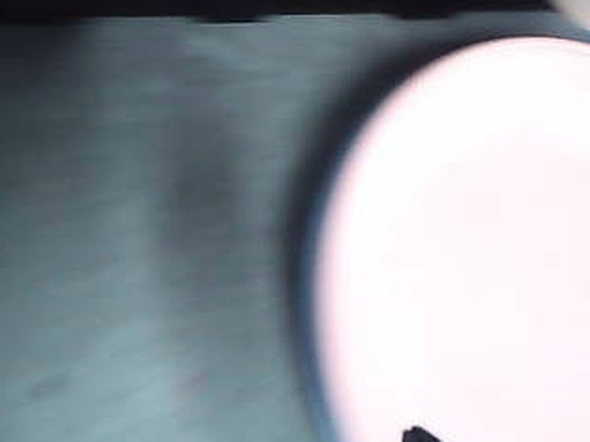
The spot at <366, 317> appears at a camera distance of 28 cm.
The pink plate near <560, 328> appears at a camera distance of 32 cm.
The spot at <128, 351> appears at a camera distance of 26 cm.
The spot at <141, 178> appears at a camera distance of 27 cm.
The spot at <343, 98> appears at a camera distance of 31 cm.
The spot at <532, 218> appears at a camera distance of 32 cm.
